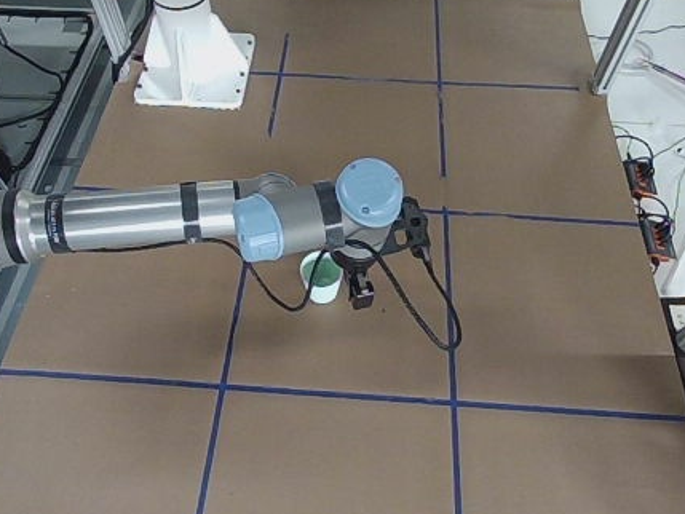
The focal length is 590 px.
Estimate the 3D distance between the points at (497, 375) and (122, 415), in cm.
64.7
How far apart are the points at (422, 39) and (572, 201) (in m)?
0.605
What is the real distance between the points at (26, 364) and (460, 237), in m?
0.849
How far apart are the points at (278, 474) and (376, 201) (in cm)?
53.3
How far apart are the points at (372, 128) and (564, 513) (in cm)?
85.9
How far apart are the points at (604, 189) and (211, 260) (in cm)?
84.6
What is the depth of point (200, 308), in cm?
111.2
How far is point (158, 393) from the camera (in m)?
1.014
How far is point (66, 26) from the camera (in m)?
2.768
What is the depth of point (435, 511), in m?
0.912
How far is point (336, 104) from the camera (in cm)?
142.1
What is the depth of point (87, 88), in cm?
257.2
